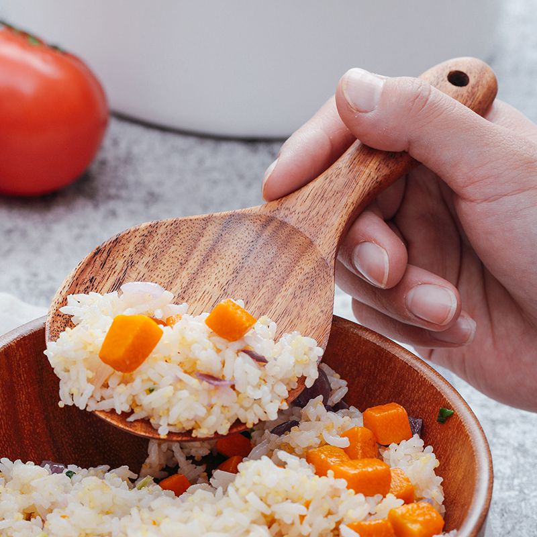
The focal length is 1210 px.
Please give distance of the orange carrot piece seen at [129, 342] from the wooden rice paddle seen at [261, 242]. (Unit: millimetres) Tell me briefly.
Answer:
Around 65 mm.
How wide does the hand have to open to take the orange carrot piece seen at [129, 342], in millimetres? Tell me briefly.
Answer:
16 mm or so.
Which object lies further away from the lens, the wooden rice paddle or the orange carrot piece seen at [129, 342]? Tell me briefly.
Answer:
I'd go with the wooden rice paddle.
